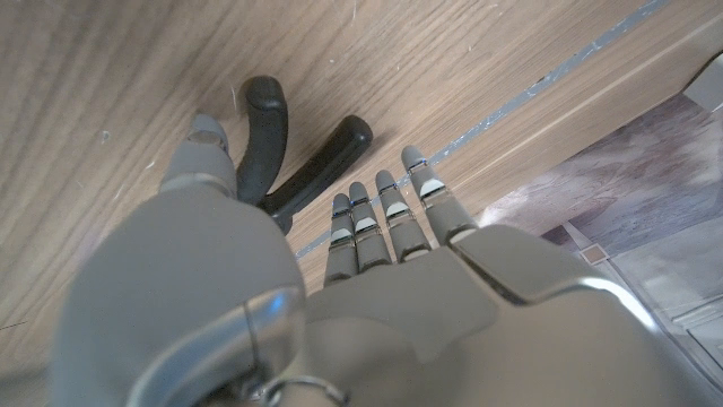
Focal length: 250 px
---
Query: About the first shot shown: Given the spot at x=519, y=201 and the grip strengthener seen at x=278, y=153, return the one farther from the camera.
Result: The spot at x=519, y=201.
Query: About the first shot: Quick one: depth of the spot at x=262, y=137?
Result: 138 mm.
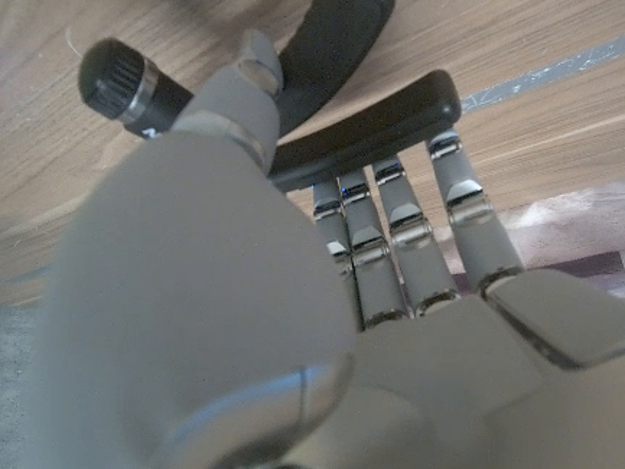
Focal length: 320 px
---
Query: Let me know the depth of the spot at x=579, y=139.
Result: 278 mm.
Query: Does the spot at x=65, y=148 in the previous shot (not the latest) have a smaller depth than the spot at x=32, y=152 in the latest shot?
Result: Yes.
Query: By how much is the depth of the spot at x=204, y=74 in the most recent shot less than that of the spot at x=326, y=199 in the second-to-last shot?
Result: 43 mm.
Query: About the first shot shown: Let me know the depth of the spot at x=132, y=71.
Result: 109 mm.
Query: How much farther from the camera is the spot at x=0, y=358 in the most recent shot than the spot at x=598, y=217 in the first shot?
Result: 312 mm.
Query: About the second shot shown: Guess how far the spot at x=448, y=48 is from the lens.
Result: 190 mm.
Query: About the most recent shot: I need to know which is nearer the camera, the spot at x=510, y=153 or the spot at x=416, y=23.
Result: The spot at x=416, y=23.
